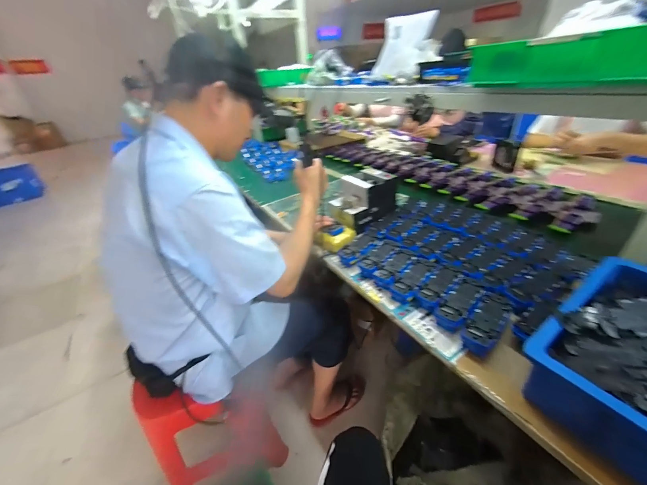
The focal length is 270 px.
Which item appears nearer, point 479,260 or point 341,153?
point 479,260

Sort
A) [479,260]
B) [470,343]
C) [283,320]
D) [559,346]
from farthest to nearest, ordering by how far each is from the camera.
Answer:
[283,320] → [479,260] → [470,343] → [559,346]

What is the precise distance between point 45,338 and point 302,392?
4.795 ft

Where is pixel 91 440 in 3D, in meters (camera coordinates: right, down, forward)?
(-0.973, 0.830, 1.147)

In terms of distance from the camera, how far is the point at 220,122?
58.6 cm

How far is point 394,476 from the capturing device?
0.657m

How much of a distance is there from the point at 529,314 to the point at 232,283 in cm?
56.9

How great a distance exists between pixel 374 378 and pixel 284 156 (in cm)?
122.0

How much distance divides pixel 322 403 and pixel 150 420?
22.37 inches

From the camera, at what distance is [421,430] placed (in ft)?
2.187

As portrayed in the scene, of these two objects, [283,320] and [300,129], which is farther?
[300,129]

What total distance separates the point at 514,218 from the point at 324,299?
0.653 metres

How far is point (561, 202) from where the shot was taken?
2.768ft

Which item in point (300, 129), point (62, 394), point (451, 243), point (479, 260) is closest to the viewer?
point (479, 260)

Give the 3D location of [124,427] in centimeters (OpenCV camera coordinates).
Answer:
(-84.5, 78.8, 116.4)

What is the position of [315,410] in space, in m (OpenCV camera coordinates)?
(-0.031, 0.644, 1.046)

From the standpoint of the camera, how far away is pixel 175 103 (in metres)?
0.559

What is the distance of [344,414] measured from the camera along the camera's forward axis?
1.174 m

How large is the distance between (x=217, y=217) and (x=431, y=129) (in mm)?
1684

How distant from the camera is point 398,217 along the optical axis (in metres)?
0.834

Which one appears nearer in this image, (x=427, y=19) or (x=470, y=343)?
(x=470, y=343)

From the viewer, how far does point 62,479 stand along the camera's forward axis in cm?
105.9

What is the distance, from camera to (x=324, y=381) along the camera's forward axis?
1.041 meters
